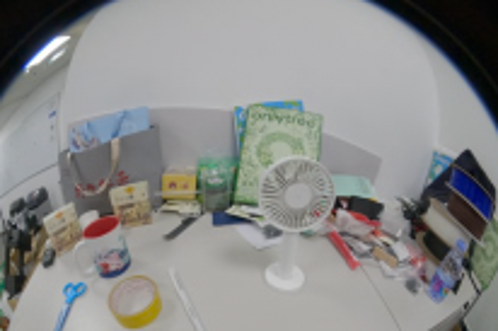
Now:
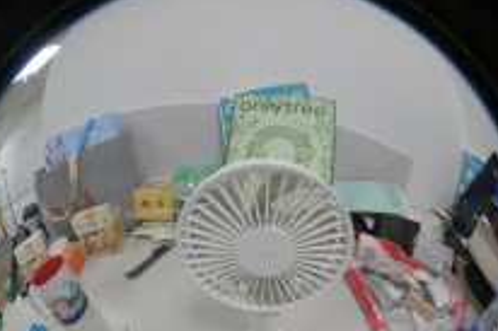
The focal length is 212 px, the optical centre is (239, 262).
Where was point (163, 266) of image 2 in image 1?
[194, 231]
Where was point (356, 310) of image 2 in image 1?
[338, 257]
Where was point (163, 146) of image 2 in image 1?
[184, 140]
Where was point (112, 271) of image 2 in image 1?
[148, 236]
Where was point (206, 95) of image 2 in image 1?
[223, 103]
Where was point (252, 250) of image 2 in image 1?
[292, 194]
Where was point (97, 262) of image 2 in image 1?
[129, 231]
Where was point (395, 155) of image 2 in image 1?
[366, 155]
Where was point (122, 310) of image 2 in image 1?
[168, 260]
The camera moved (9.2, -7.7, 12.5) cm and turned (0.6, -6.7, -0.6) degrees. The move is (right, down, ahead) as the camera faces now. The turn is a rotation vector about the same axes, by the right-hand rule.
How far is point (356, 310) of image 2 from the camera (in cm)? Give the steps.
In image 1: (338, 257)
Lens distortion: too large to triangulate
Depth by eye ≈ 27.6 cm
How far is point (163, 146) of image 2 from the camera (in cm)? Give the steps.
In image 1: (184, 140)
Lens distortion: too large to triangulate
Depth by eye ≈ 43.8 cm
